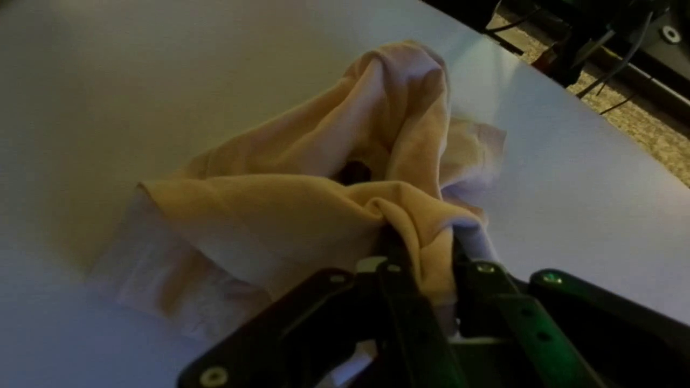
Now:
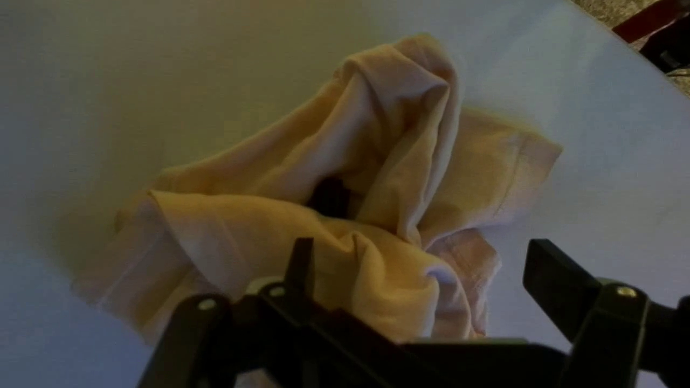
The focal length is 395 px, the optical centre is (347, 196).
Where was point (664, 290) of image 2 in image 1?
[614, 230]
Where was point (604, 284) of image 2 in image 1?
on the gripper
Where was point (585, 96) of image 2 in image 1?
[517, 98]
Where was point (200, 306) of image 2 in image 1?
on the gripper
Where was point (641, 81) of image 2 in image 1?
[549, 88]
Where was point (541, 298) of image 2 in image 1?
on the gripper
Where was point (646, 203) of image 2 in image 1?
[580, 168]
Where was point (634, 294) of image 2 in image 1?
on the gripper
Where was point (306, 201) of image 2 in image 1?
[335, 169]
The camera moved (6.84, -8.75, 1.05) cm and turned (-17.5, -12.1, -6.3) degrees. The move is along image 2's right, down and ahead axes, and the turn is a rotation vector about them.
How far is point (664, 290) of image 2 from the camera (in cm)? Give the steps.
Match in image 1: (614, 230)
Lens distortion: small
With the camera's turn undone = (614, 230) rotated by (17.5, 12.1, 6.3) degrees = (762, 143)
Shift in y = 143 − 290 = -147 px
Pixels from centre = 143 − 196 = -53 px
Depth = (focal length × move down − pixels from centre × move ahead) / shift = (395 × (-8.75) − (-53) × 1.05) / (-147) = (-3456.25 − (-55.65)) / (-147) = -3400.6 / (-147) = 23.1 cm
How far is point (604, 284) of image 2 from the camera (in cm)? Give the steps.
Match in image 1: it moves with the camera, so can't triangulate
Depth by eye ≈ 12.1 cm
